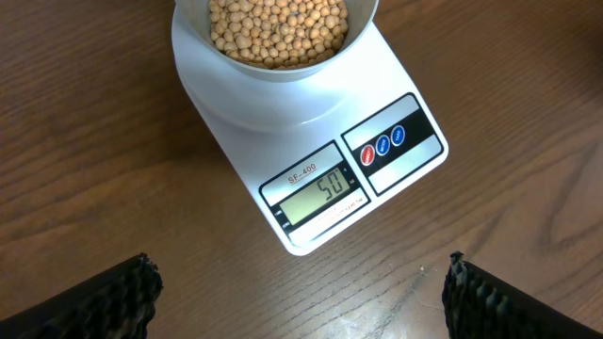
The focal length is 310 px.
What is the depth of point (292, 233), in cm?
22.2
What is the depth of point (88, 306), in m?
0.069
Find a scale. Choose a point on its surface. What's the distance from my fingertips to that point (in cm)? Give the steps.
Where the fingertips would meet: at (300, 278), depth ~ 9.5 cm
Scale: at (330, 137), depth ~ 22.8 cm
Forward = object depth - fingertip depth = 22.8 - 9.5 = 13.3 cm
Right of the fingertips ~ 2.0 cm
Down from the fingertips ~ -5.8 cm
Straight-line distance = sqrt(forward**2 + right**2 + down**2) = sqrt(13.3**2 + 2.0**2 + (-5.8)**2) = 14.6 cm
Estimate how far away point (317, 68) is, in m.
0.170
